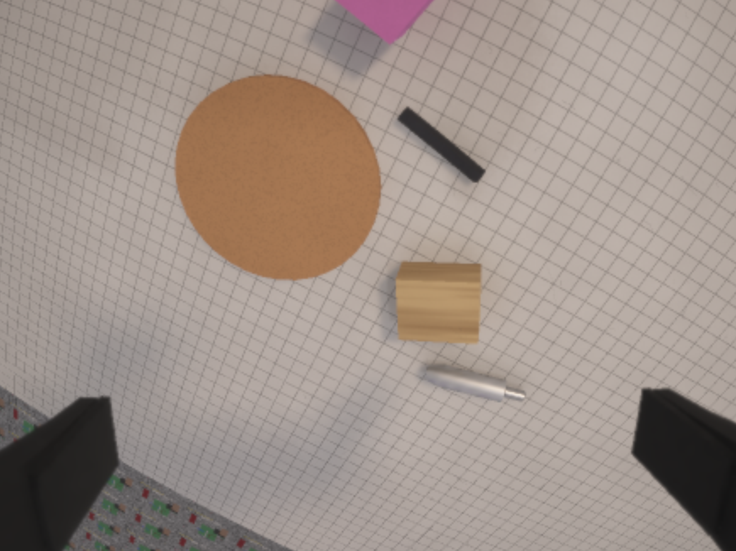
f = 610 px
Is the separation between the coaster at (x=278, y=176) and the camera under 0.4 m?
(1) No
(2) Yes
2
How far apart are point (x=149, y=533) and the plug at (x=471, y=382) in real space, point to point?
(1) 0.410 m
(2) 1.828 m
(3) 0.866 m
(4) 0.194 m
2
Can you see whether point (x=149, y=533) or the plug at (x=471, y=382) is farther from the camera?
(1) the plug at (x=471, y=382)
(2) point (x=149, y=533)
2
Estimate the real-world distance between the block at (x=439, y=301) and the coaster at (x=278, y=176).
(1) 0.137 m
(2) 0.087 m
2
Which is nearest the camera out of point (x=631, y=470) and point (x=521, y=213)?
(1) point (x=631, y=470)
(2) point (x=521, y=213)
2
